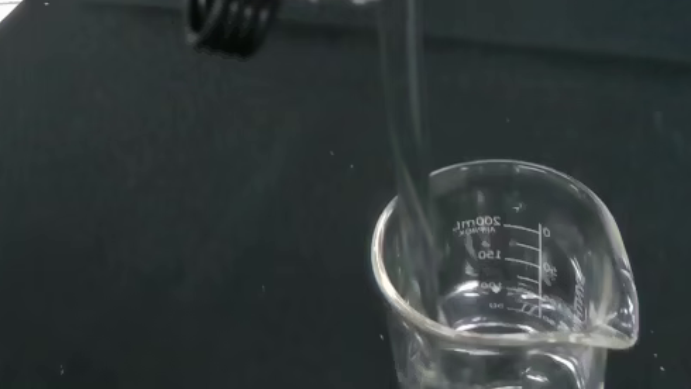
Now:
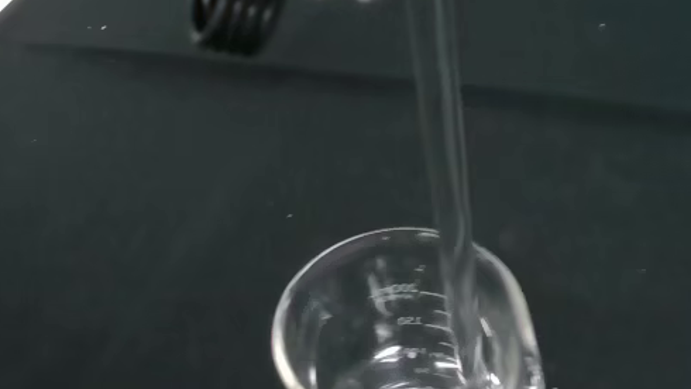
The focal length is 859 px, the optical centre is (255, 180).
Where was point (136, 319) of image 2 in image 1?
[206, 260]
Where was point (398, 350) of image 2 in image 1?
[476, 285]
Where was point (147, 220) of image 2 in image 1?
[212, 169]
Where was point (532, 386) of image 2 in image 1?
[626, 302]
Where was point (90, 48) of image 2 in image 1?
[147, 7]
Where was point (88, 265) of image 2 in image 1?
[156, 210]
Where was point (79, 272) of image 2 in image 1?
[148, 217]
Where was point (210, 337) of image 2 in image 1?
[280, 278]
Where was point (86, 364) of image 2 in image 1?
[160, 301]
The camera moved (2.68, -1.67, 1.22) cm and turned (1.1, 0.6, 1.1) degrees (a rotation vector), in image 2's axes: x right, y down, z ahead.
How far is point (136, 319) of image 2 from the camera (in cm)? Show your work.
Same point in image 1: (206, 260)
Lens distortion: small
With the camera's turn undone = (206, 260) rotated by (-1.1, -0.6, -1.1) degrees = (199, 278)
Shift in x = 199 − 136 = 63 px
Pixels from centre = 199 − 255 = -56 px
Depth = (focal length × move right − pixels from centre × move ahead) ÷ shift = (859 × 2.68 − (-56) × 1.22) ÷ 63 = (2302.12 − (-68.32)) ÷ 63 = 2370.44 ÷ 63 = 37.6 cm
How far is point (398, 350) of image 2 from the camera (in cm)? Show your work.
Same point in image 1: (476, 285)
Lens distortion: small
With the camera's turn undone = (476, 285) rotated by (-1.1, -0.6, -1.1) degrees = (469, 297)
Shift in x = 469 − 398 = 71 px
Pixels from centre = 469 − 255 = 214 px
Depth = (focal length × move right − pixels from centre × move ahead) ÷ shift = (859 × 2.68 − 214 × 1.22) ÷ 71 = (2302.12 − 261.08) ÷ 71 = 2041.04 ÷ 71 = 28.7 cm
